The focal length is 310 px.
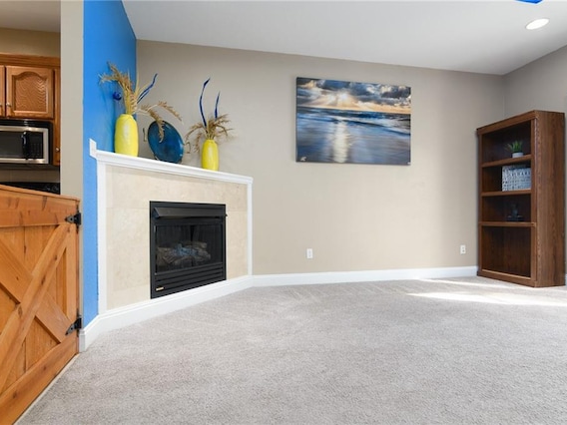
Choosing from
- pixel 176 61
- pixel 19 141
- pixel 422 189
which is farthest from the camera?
pixel 422 189

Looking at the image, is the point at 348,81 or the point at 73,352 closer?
the point at 73,352

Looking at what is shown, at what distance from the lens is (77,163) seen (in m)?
1.68

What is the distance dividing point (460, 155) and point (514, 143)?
553 millimetres

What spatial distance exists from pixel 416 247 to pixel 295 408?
123 inches

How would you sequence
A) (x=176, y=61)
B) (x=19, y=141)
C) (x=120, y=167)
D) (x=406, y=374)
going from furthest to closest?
(x=176, y=61), (x=19, y=141), (x=120, y=167), (x=406, y=374)

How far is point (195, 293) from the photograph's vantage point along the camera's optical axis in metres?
2.64

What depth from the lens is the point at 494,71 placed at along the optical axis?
404 cm

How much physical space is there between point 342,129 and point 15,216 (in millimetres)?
3178

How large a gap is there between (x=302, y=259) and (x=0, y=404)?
9.11 ft

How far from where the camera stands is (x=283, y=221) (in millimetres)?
3462

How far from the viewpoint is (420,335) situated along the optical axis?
1.94 m

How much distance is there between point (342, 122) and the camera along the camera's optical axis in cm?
360

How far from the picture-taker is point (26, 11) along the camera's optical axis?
8.57 feet

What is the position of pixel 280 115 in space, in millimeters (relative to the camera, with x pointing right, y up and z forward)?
(-45, 1101, 3453)

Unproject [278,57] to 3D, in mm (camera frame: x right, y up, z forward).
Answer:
(-68, 1754, 3450)

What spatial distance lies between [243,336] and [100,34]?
2197 mm

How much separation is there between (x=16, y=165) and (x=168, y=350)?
2.42m

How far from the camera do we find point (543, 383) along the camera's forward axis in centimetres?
141

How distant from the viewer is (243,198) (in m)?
3.27

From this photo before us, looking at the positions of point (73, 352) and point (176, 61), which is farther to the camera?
point (176, 61)

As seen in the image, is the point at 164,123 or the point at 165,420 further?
the point at 164,123

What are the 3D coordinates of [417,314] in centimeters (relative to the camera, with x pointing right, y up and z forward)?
(102, -78, 237)
